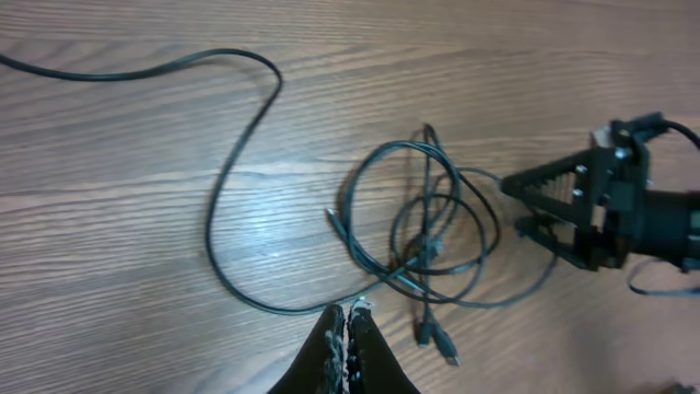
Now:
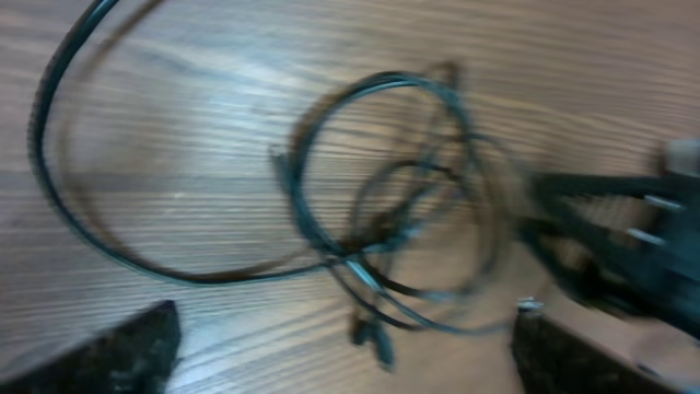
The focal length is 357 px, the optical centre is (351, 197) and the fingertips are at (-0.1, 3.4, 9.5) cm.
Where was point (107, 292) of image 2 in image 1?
[244, 328]
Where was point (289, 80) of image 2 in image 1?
[324, 168]
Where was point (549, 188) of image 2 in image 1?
[517, 184]
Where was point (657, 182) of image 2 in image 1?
[576, 157]
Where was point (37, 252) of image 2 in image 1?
[201, 307]
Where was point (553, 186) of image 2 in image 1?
[519, 182]
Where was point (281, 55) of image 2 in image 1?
[316, 154]
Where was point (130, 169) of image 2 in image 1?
[244, 243]
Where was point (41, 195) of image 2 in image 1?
[199, 270]
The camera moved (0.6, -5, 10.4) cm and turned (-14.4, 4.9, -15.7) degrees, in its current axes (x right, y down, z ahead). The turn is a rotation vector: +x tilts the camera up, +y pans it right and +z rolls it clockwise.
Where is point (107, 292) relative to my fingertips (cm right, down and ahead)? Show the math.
Match in image 1: (244, 328)
Lens distortion: small
With the camera's turn undone = (244, 328) rotated by (14.4, -4.9, 15.7) degrees = (197, 200)
Shift in y = 200 - 292 = -92 px
Pixels from centre = 200 - 197 = 3 px
Depth = (focal length * move down - pixels from centre * move ahead) / shift = (357 * (-5) - 3 * 10.4) / (-92) = (-1785 - 31.2) / (-92) = -1816.2 / (-92) = 19.7 cm
Right of the camera = (x - centre x) * depth / focal length = (107 - 351) * 19.7 / 357 = -13.5 cm
Down from the camera = (y - centre y) * depth / focal length = (292 - 197) * 19.7 / 357 = 5.2 cm
Offset = (right, down, depth) - fingertips = (-13.5, 5.2, 19.7) - (-0.1, 3.4, 9.5) = (-13.4, 1.8, 10.2) cm
Between the fingers? no
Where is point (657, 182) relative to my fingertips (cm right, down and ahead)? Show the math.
Match in image 1: (576, 157)
Lens distortion: small
With the camera's turn undone = (576, 157) rotated by (14.4, -4.9, 15.7) degrees = (558, 127)
Shift in x = 558 - 657 = -99 px
Pixels from centre = 558 - 351 = 207 px
Depth = (focal length * move right - pixels from centre * move ahead) / shift = (357 * 0.6 - 207 * 10.4) / (-99) = (214.2 - 2152.8) / (-99) = -1938.6 / (-99) = 19.6 cm
Right of the camera ~ 17.1 cm
Down from the camera ~ -0.9 cm
Offset = (right, down, depth) - fingertips = (17.1, -0.9, 19.6) - (-0.1, 3.4, 9.5) = (17.2, -4.3, 10.1) cm
Between the fingers? no
